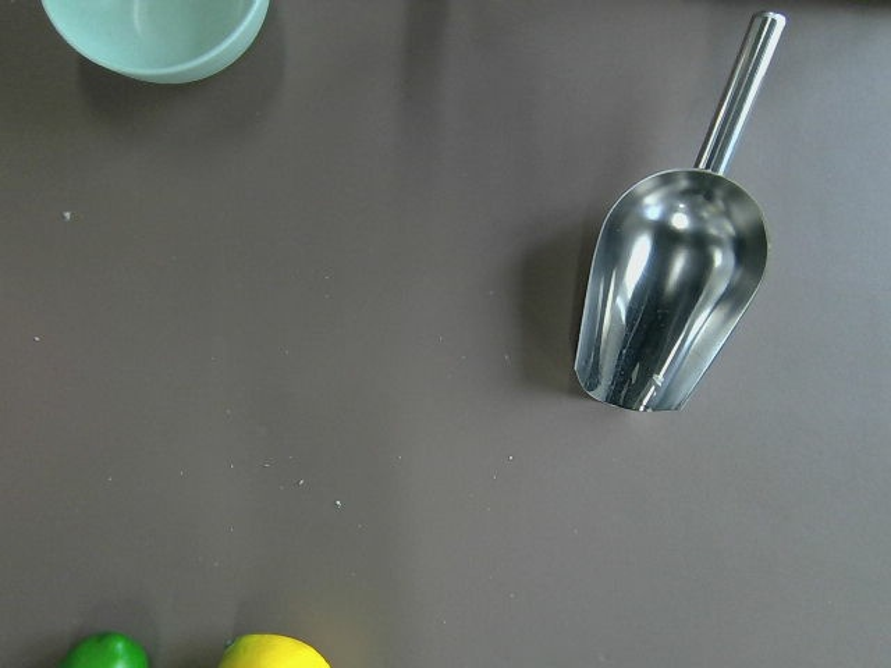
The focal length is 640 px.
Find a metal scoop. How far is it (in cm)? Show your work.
Position in the image: (678, 263)
Edges: (631, 188), (765, 232)
Size in the image = √((765 − 631)² + (232 − 188)²) = 141 px
Actual size ≈ 7.8 cm
Depth = focal length × actual size / size in the image = 640 × 7.8 / 141 = 35.4 cm
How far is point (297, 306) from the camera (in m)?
0.41
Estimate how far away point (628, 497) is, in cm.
40.4
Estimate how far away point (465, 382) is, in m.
0.41
